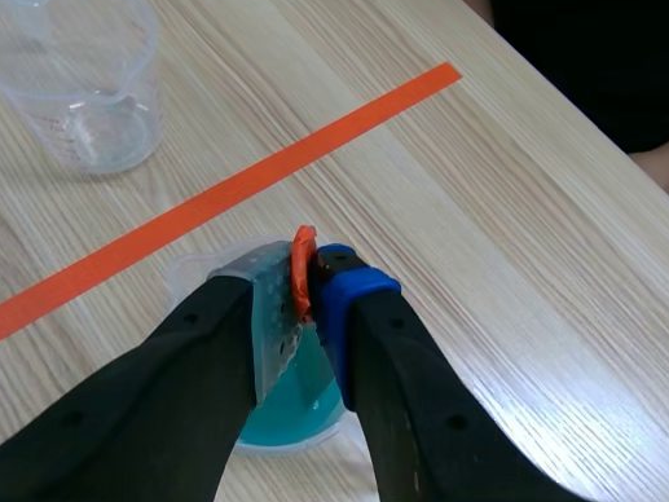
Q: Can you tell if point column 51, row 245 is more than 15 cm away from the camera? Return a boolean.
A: True
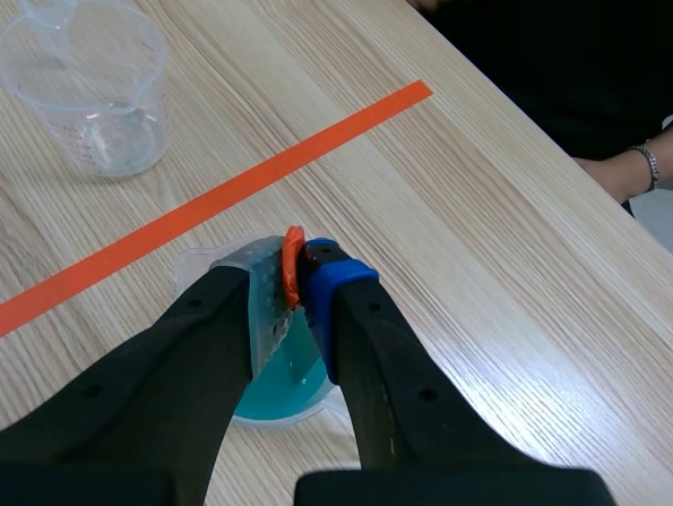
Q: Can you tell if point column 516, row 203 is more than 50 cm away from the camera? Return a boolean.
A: False
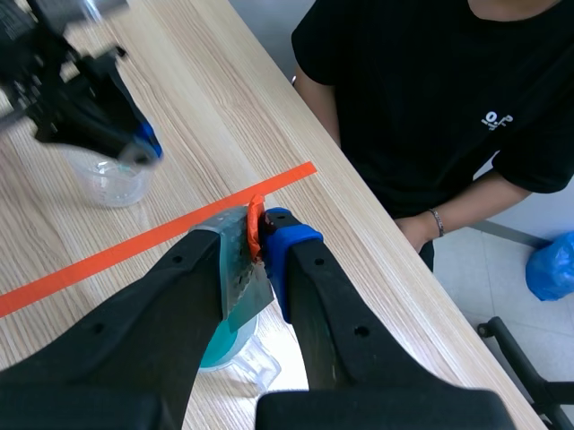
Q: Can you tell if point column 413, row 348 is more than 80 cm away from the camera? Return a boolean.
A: False
